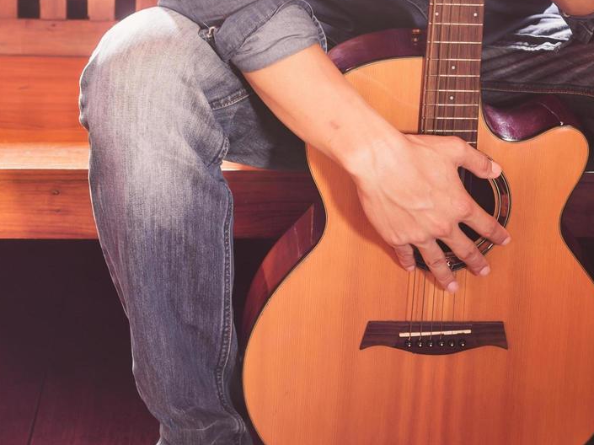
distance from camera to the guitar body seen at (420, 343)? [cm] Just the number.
194
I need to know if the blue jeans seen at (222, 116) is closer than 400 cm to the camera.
Yes.
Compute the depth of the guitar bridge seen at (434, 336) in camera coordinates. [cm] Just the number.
193
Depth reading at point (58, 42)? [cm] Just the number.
250
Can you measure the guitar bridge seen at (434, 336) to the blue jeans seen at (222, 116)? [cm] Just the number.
32
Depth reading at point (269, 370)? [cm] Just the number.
193
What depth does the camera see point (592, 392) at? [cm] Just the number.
197
